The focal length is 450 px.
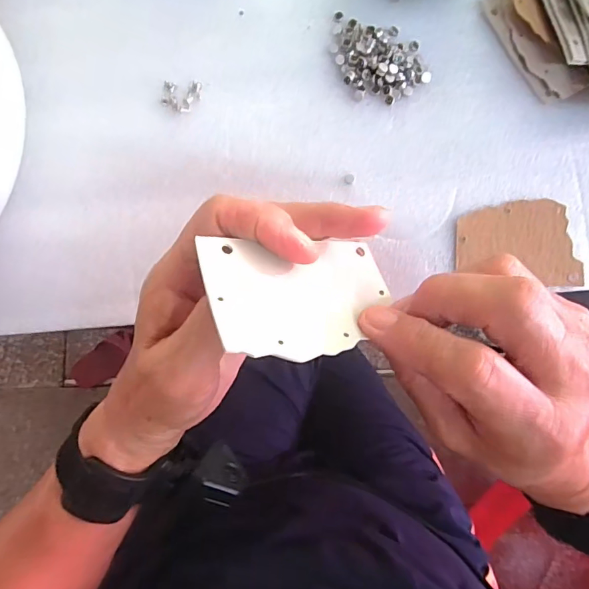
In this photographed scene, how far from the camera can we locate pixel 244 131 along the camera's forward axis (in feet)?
0.98

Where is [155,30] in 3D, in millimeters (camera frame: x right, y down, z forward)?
(-96, -181, 306)

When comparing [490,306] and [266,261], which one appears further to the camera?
[266,261]

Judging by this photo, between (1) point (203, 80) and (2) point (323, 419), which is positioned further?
(2) point (323, 419)

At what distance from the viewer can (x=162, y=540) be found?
0.33 meters

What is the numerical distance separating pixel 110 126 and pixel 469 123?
0.779 feet

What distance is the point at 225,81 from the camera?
0.30 meters

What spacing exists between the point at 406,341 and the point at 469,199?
0.16 m

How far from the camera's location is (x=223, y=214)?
0.18 m

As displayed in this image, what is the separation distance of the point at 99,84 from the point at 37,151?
6.1cm

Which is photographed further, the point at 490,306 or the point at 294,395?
the point at 294,395

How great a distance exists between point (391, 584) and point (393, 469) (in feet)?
0.40

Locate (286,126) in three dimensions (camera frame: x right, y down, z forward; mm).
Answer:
(-6, -112, 298)

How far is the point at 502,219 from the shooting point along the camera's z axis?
0.937 feet

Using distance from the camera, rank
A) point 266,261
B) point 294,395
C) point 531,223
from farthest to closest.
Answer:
1. point 294,395
2. point 531,223
3. point 266,261

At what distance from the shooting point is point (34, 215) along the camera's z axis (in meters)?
0.28

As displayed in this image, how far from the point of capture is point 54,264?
286 mm

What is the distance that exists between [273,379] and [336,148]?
249 mm

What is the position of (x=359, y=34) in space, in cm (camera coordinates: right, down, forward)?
(4.4, -17.5, 29.9)

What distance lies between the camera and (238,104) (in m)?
0.30

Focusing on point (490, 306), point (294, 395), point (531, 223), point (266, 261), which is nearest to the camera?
point (490, 306)

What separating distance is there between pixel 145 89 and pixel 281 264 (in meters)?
0.20

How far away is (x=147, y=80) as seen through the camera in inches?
11.85
